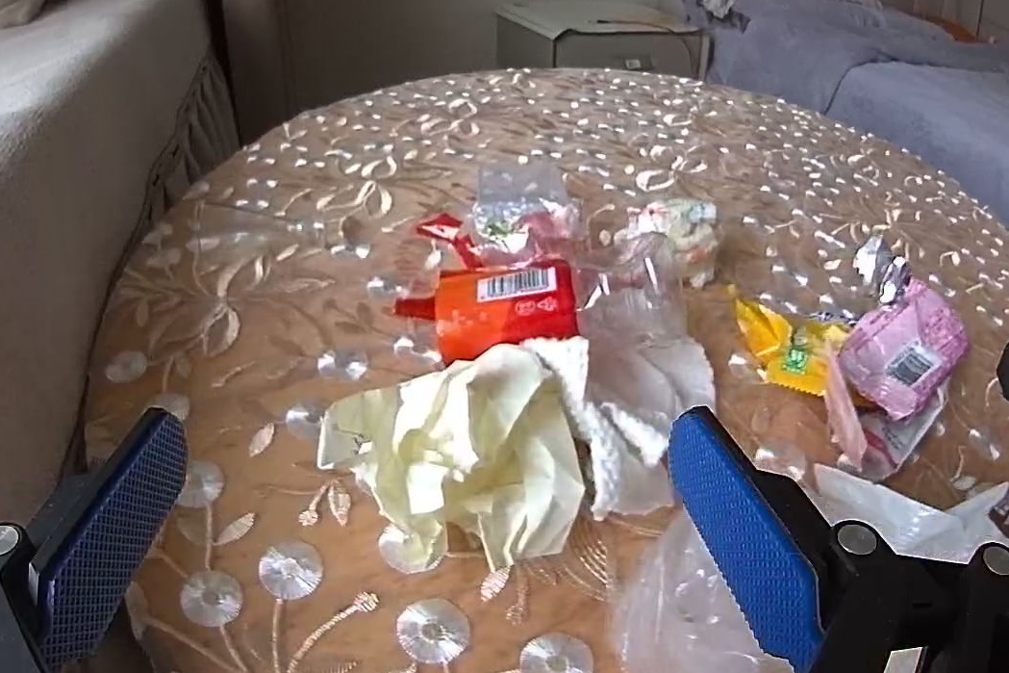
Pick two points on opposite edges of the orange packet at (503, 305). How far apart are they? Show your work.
Physical span ≈ 5.6 cm
Endpoints: (432, 320), (574, 291)
Apparent span = sqrt((574 - 432)^2 + (320 - 291)^2) = 145 px
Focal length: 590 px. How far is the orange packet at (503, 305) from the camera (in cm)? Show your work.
Distance = focal length * physical span / apparent span = 590 * 5.6 / 145 = 22.8 cm
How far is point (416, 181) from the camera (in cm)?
43.9
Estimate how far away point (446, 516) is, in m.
0.17
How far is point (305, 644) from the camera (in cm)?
16.6
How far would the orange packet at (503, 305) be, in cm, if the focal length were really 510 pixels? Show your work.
Distance = focal length * physical span / apparent span = 510 * 5.6 / 145 = 19.7 cm
